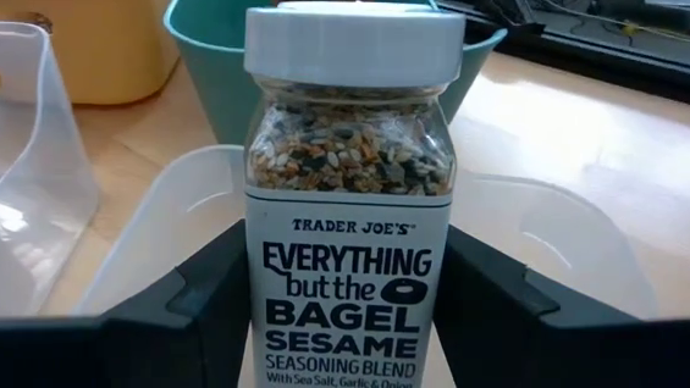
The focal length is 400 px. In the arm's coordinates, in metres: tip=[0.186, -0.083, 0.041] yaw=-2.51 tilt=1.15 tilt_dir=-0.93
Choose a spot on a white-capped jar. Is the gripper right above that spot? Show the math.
White-capped jar: at (353, 62)
Where the gripper would land: (344, 234)
Gap right in the image ≈ -0.001 m
Gap up in the image ≈ -0.006 m, ignoring height (the point only appears above the landing spot because of the viewpoint)
Image right, in the arm's axes = (cos(yaw), sin(yaw)) = (cos(-2.51), sin(-2.51)) = (-0.807, -0.590)
Image up, in the arm's axes = (-sin(yaw), cos(yaw)) = (0.590, -0.807)
Move = gap right × image right + gap up × image up = -0.001 × (-0.807, -0.590) + (-0.006) × (0.590, -0.807) = (-0.003, 0.005) m
Goal = tip + move = (0.186, -0.083) + (-0.003, 0.005) = (0.183, -0.078) m
Length of the move = √((-0.003)² + 0.005²) = 0.006 m
Lined up (within 0.02 m)? 0.006 < 0.02, so yes
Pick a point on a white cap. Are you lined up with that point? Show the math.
White cap: at (332, 44)
Where the gripper would land: (344, 234)
Gap right in the image ≈ -0.004 m
Gap up in the image ≈ -0.005 m, ignoring height (the point only appears above the landing spot because of the viewpoint)
Image right, in the arm's axes = (cos(yaw), sin(yaw)) = (cos(-2.51), sin(-2.51)) = (-0.807, -0.590)
Image up, in the arm's axes = (-sin(yaw), cos(yaw)) = (0.590, -0.807)
Move = gap right × image right + gap up × image up = -0.004 × (-0.807, -0.590) + (-0.005) × (0.590, -0.807) = (0.000, 0.006) m
Goal = tip + move = (0.186, -0.083) + (0.000, 0.006) = (0.186, -0.077) m
Length of the move = √(0.000² + 0.006²) = 0.006 m
Lined up (within 0.02 m)? 0.006 < 0.02, so yes
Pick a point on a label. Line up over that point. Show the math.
Label: at (346, 248)
Where the gripper would land: (344, 234)
Gap right in the image ≈ -0.002 m
Gap up in the image ≈ -0.021 m
Image right, in the arm's axes = (cos(yaw), sin(yaw)) = (cos(-2.51), sin(-2.51)) = (-0.807, -0.590)
Image up, in the arm's axes = (-sin(yaw), cos(yaw)) = (0.590, -0.807)
Move = gap right × image right + gap up × image up = -0.002 × (-0.807, -0.590) + (-0.021) × (0.590, -0.807) = (-0.011, 0.018) m
Goal = tip + move = (0.186, -0.083) + (-0.011, 0.018) = (0.175, -0.065) m
Length of the move = √((-0.011)² + 0.018²) = 0.021 m
Lined up to begin with (within 0.02 m)? 0.021 ≥ 0.02, so no
